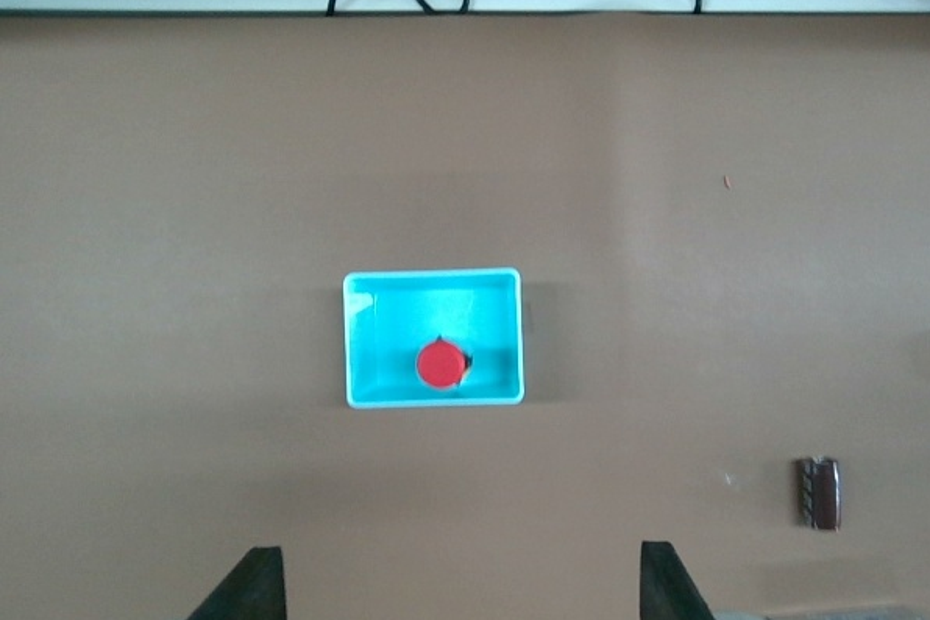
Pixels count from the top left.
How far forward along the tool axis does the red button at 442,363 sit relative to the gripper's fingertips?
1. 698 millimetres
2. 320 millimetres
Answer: 2
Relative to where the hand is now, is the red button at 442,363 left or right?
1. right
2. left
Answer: 2
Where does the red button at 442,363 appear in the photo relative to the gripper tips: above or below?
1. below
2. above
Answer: 2
